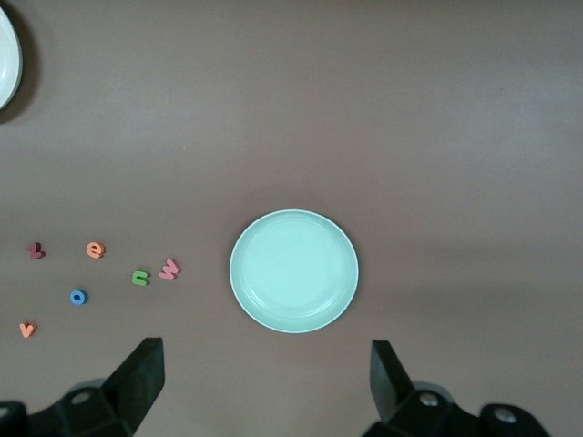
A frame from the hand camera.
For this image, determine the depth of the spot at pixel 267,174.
21.4 in
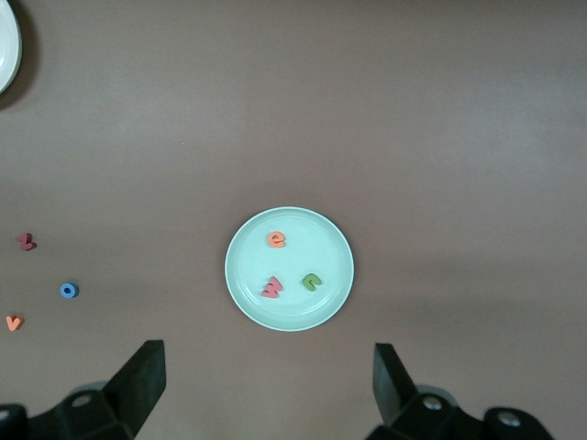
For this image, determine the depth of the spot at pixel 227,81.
20.9 in
